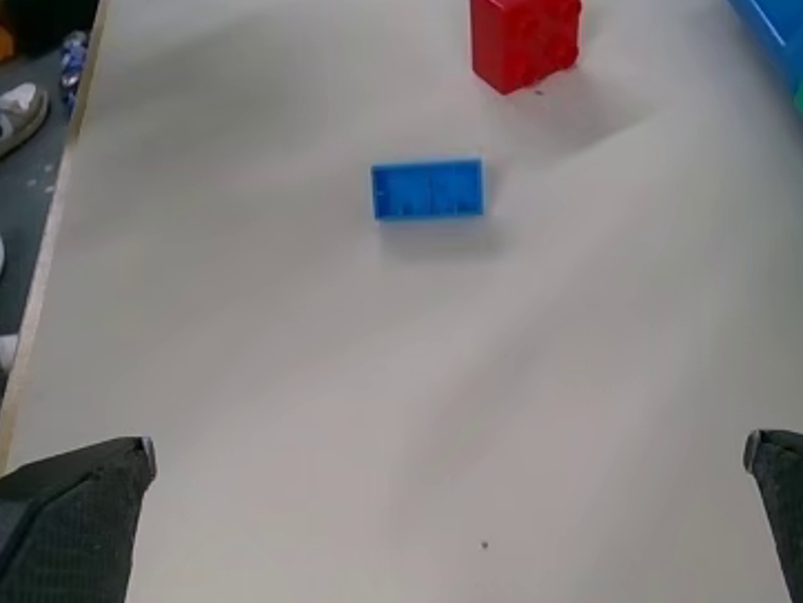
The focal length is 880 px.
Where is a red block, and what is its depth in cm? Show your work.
Location: (526, 9)
Opposite edges: (472, 47), (579, 3)
Span in pixels = √((579 - 472)² + (47 - 3)²) = 116 px
Physical span ≈ 3.6 cm
Depth = focal length × physical span / span in pixels = 880 × 3.6 / 116 = 27.3 cm
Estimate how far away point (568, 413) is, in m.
0.220
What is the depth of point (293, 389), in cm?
22.9
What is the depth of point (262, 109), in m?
0.302
